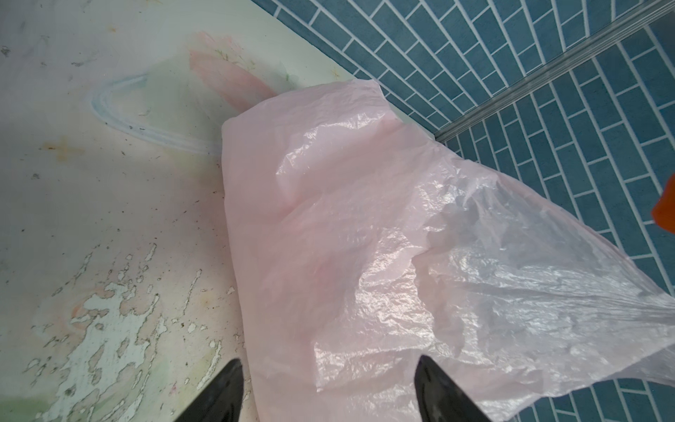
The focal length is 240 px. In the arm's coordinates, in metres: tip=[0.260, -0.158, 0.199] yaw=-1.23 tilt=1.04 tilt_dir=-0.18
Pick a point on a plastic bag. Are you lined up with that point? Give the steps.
Plastic bag: at (399, 254)
Spot straight below the gripper: (196, 349)
Offset right in the image ~ 0.072 m
Offset up in the image ~ 0.059 m
Image right, in the arm's axes = (cos(yaw), sin(yaw)) = (cos(-1.23), sin(-1.23)) = (0.334, -0.942)
Image up, in the arm's axes = (-sin(yaw), cos(yaw)) = (0.942, 0.334)
Move = offset right * image right + offset up * image up = 0.072 * (0.334, -0.942) + 0.059 * (0.942, 0.334) = (0.080, -0.048) m
New position = tip + move = (0.260, -0.158) + (0.080, -0.048) = (0.340, -0.206) m
Distance to move = sqrt(0.080**2 + (-0.048)**2) = 0.093 m
Lined up (within 0.02 m)? 0.093 >= 0.02, so no
